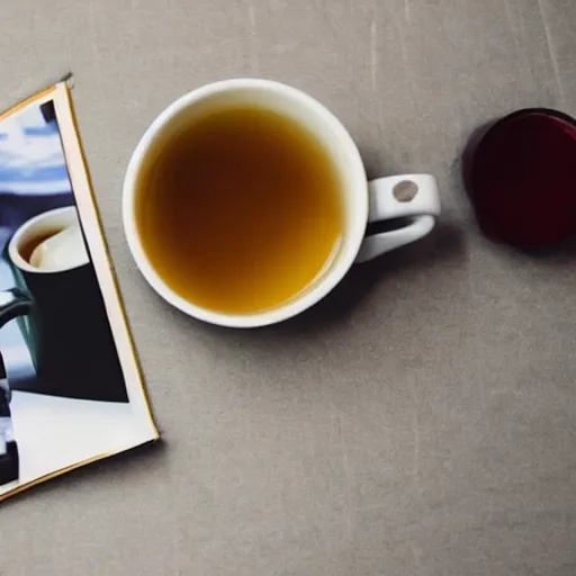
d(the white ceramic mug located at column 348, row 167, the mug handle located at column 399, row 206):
1 inch
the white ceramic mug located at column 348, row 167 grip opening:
3 inches
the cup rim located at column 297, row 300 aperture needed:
3 inches
